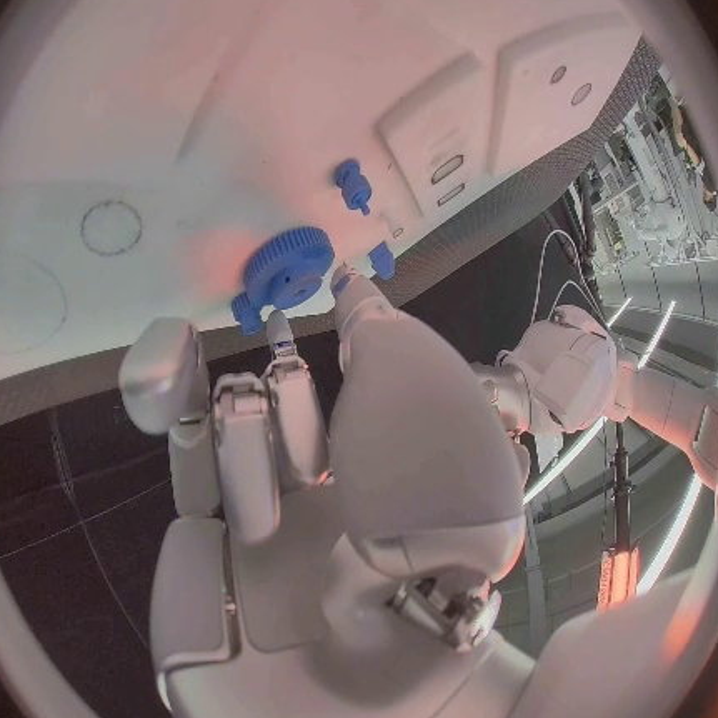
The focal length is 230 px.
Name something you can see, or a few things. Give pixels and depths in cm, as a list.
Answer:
- blue gear (285, 272): 12.2 cm

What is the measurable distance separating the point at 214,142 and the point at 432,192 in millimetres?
137

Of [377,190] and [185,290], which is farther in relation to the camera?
[377,190]

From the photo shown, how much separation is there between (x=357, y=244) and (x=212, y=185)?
0.13 meters

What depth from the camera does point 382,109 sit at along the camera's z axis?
7.0 cm

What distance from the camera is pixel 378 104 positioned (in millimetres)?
67

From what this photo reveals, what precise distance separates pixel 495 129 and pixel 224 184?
0.15 m

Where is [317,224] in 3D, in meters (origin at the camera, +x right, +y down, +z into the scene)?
(-0.025, -0.065, 0.125)

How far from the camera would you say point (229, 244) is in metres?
0.10

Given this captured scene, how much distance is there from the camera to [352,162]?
91 mm

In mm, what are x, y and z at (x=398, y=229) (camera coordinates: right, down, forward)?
(28, -72, 145)

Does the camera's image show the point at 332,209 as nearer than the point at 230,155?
No

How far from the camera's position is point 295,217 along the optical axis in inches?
4.28

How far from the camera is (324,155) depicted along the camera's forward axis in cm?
8.1

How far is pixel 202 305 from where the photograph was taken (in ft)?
0.41

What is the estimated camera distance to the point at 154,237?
6.1 centimetres

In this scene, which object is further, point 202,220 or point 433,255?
point 433,255

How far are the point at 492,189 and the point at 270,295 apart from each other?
24.0cm
